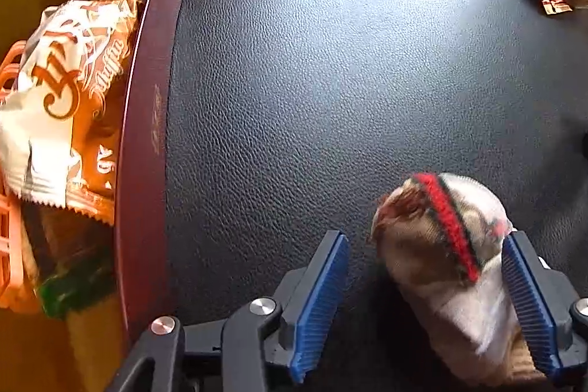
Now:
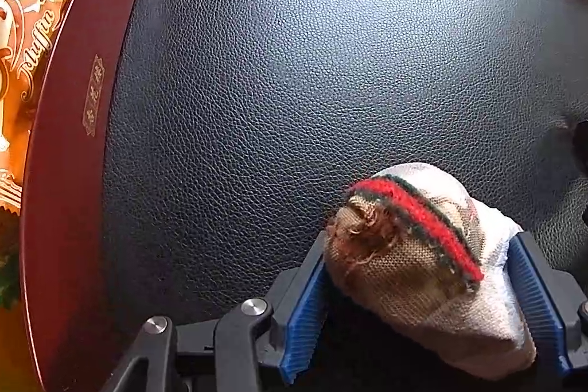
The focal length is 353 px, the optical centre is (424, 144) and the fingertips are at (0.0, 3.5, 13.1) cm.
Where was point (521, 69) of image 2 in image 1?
[518, 86]
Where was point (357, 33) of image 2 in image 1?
[378, 64]
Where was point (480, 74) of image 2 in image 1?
[483, 92]
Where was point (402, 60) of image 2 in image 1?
[419, 84]
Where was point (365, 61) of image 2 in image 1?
[389, 86]
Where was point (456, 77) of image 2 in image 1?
[464, 96]
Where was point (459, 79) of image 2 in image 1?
[466, 98]
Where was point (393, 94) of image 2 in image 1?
[415, 113]
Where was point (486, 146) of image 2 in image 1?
[495, 155]
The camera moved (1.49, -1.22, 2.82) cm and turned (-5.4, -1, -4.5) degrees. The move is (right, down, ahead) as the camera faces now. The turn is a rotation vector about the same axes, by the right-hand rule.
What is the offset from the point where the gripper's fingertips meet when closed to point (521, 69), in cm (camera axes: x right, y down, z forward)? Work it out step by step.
Match in image 1: (518, 86)
Lens distortion: small
Corrected for the turn = (518, 86) rotated by (5.4, 1, 4.5) degrees = (532, 59)
Disparity in x = 532 - 521 = 11 px
Pixels from centre = 532 - 424 = 108 px
Depth = (focal length × move right - pixels from centre × move ahead) / disparity = (353 × 1.49 - 108 × 2.82) / 11 = (525.97 - 304.56) / 11 = 221.41 / 11 = 20.1 cm
Right of the camera ≈ 5.7 cm
Down from the camera ≈ -4.5 cm
Offset = (right, down, depth) - fingertips = (5.7, -4.5, 20.1) - (0.0, 3.5, 13.1) = (5.7, -8.0, 7.0) cm
Between the fingers? no
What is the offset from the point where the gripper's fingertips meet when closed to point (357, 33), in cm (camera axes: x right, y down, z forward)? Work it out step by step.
Match in image 1: (378, 64)
Lens distortion: too large to triangulate
Depth ≈ 17.3 cm
Right of the camera ≈ -3.5 cm
Down from the camera ≈ -5.7 cm
Offset = (right, down, depth) - fingertips = (-3.5, -5.7, 17.3) - (0.0, 3.5, 13.1) = (-3.5, -9.2, 4.2) cm
Between the fingers? no
